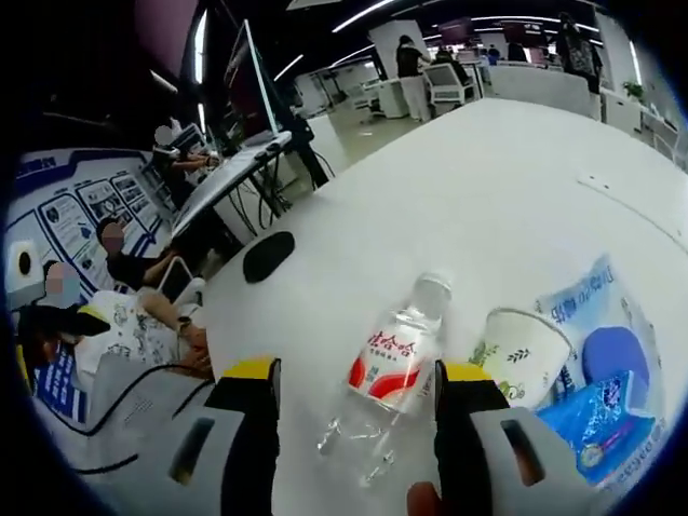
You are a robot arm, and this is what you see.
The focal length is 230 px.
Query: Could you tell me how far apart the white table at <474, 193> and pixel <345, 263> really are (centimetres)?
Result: Roughly 20.7 cm in a straight line.
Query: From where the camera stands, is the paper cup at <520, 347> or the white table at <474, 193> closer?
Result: Closer: the paper cup
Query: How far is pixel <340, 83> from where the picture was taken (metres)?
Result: Its depth is about 4.189 m.
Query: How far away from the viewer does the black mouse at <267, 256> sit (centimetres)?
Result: Somewhere near 34.3 cm.
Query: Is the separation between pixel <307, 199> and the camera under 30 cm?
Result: no
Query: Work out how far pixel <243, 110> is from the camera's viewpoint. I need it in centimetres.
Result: Its depth is about 39.6 cm.
